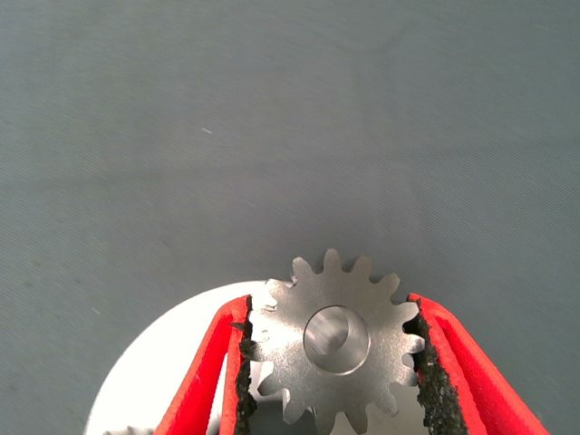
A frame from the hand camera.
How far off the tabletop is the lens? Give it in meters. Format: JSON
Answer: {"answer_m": 0.154}
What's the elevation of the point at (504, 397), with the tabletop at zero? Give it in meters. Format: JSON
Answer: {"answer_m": 0.089}
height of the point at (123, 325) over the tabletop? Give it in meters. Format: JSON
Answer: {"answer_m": 0.000}
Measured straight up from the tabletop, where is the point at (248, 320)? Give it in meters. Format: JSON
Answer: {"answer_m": 0.067}
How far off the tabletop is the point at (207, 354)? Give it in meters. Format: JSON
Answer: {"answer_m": 0.077}
